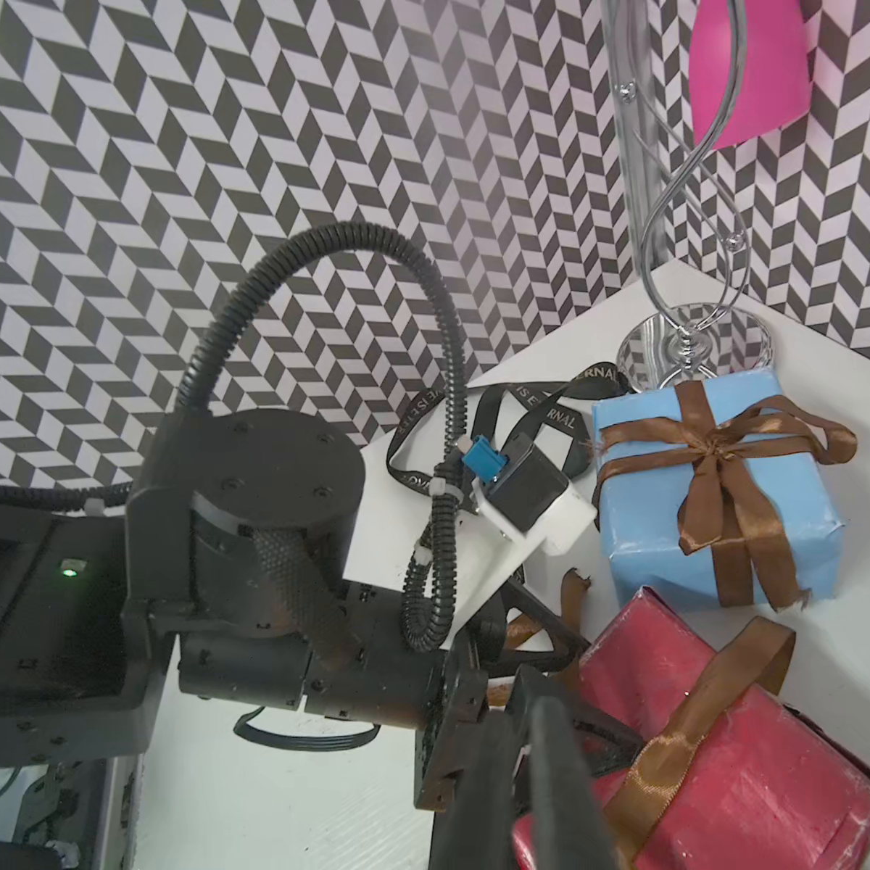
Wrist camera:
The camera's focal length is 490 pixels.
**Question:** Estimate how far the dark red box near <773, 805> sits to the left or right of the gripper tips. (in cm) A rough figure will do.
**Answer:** Right by 11 centimeters

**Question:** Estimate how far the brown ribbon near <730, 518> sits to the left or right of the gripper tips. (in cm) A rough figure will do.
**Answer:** Right by 14 centimeters

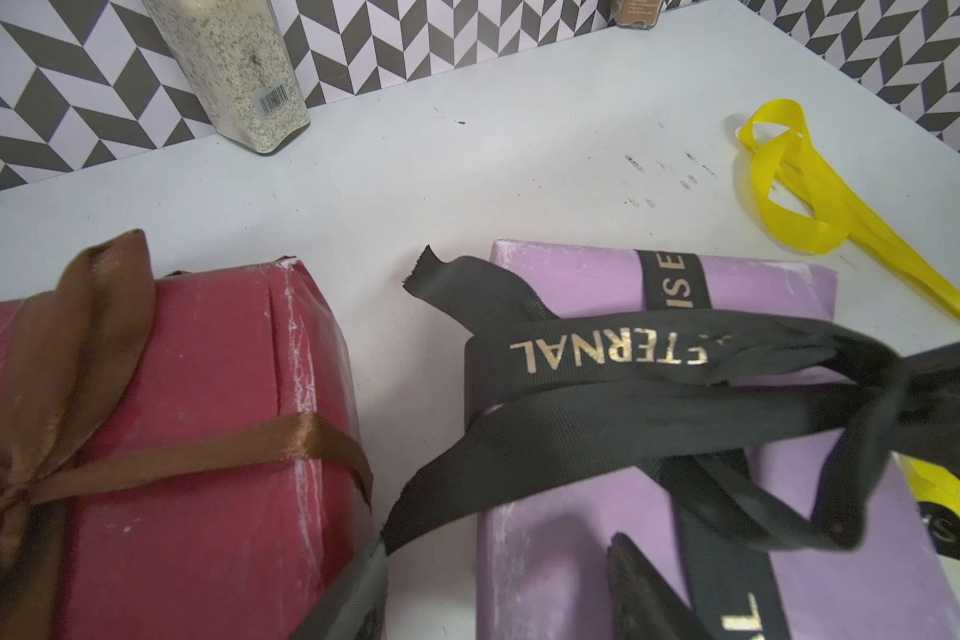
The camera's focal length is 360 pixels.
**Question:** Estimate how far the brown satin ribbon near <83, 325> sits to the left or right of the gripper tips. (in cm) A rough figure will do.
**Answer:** Left by 11 centimeters

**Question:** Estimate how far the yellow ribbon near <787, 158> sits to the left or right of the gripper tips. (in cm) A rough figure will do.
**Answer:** Right by 26 centimeters

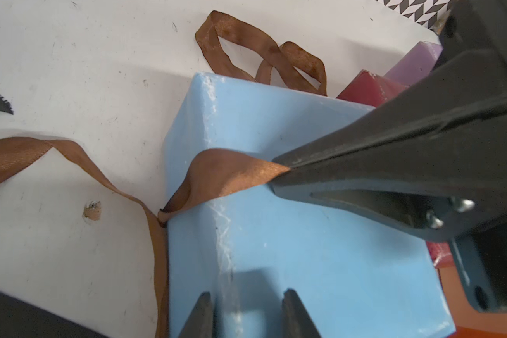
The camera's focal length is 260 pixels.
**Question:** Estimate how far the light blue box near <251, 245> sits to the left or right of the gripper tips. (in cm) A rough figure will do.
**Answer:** Right by 1 centimeter

